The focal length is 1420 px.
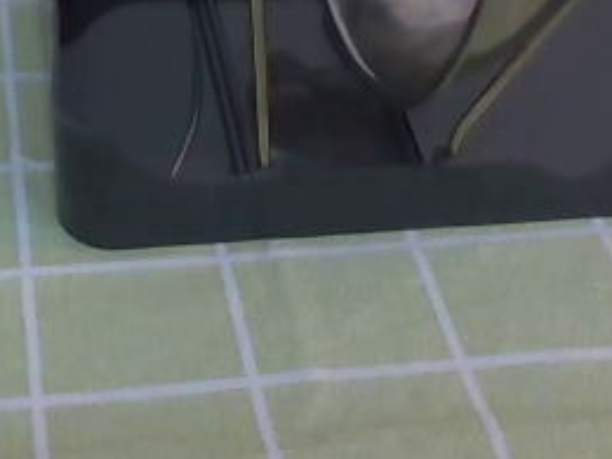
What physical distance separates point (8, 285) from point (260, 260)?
64mm

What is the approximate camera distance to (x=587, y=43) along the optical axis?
452 mm

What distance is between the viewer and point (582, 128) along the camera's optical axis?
1.378 feet

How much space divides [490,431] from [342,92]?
0.133 m

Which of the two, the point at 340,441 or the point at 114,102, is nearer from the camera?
the point at 340,441

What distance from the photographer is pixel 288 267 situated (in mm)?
364

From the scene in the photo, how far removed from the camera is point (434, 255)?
372mm

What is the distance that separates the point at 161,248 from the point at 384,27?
0.089 meters

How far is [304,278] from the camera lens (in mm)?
361

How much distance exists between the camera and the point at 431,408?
333 millimetres

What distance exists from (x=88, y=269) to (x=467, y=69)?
108mm

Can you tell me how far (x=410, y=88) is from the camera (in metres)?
0.365

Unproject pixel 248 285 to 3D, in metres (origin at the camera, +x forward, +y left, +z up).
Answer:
(0.357, 0.014, -0.014)

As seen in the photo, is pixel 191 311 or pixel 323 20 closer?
pixel 191 311

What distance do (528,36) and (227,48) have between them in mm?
145

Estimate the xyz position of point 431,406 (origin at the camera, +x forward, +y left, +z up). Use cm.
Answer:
(33.4, -2.9, -4.1)

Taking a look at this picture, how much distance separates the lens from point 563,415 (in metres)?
0.336

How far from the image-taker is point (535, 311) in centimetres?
36.0

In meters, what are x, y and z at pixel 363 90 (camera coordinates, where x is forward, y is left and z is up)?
(0.427, -0.017, 0.042)

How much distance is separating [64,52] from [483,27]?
0.168 metres
